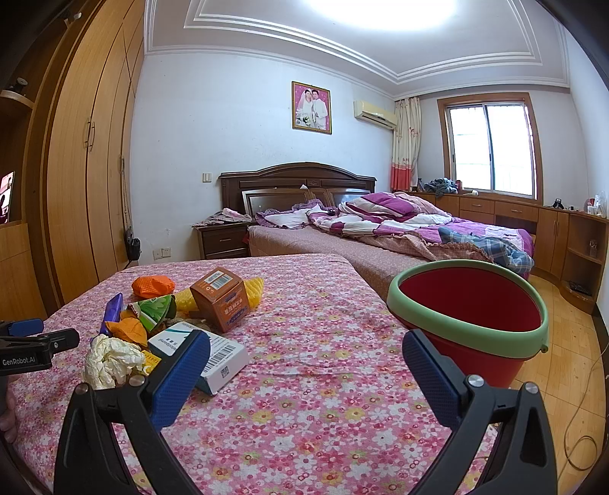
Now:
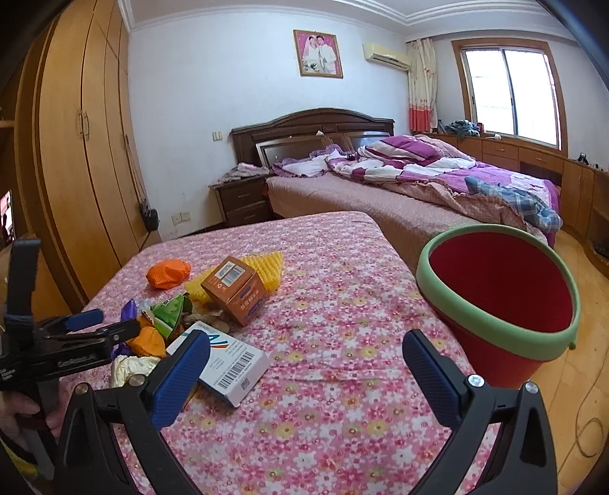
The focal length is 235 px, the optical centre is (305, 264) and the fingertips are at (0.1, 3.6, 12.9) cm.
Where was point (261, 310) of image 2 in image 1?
[241, 321]
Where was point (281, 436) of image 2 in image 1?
[258, 422]
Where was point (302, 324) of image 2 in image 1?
[280, 333]
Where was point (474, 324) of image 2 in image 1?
[442, 328]
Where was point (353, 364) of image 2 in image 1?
[328, 362]
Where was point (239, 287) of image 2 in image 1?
[226, 291]
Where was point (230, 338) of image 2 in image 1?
[213, 335]
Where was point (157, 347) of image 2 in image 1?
[140, 336]
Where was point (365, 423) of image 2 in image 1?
[343, 409]
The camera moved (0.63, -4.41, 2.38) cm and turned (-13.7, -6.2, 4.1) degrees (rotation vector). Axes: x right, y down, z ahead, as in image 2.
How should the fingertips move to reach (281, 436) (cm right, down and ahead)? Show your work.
In image 1: (258, 422)
Lens distortion: too large to triangulate
Estimated depth: about 12.6 cm
Right of the camera: about -1.6 cm
Down from the camera: about 11.6 cm
From the fingertips = (right, down, depth) - fingertips = (-1.6, 11.6, 12.6) - (0.1, 3.6, 12.9) = (-1.7, 8.0, -0.3) cm
Would closing now pinch that exact spot? no
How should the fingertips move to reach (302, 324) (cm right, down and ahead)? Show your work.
In image 1: (280, 333)
Lens distortion: small
Without the rotation = (280, 333) rotated by (13.7, 6.2, -4.1) degrees = (309, 275)
Shift in y = 275 - 324 = -49 px
Pixels from centre = 275 - 264 = 11 px
Depth = (focal length * move down - pixels from centre * move ahead) / shift = (235 * (-4.41) - 11 * 2.38) / (-49) = (-1036.35 - 26.18) / (-49) = -1062.53 / (-49) = 21.7 cm
Right of the camera = (x - centre x) * depth / focal length = (302 - 305) * 21.7 / 235 = -0.3 cm
Down from the camera = (y - centre y) * depth / focal length = (324 - 264) * 21.7 / 235 = 5.5 cm
From the fingertips = (right, down, depth) - fingertips = (-0.3, 5.5, 21.7) - (0.1, 3.6, 12.9) = (-0.4, 1.9, 8.8) cm
Would closing now pinch that exact spot? no
